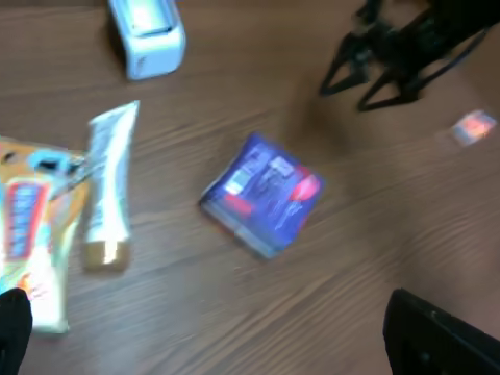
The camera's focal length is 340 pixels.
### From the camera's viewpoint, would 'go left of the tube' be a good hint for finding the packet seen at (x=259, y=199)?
no

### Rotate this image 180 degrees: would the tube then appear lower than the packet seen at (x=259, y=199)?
yes

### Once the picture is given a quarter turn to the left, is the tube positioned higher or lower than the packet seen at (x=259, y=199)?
lower

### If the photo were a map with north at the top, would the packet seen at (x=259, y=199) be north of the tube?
no

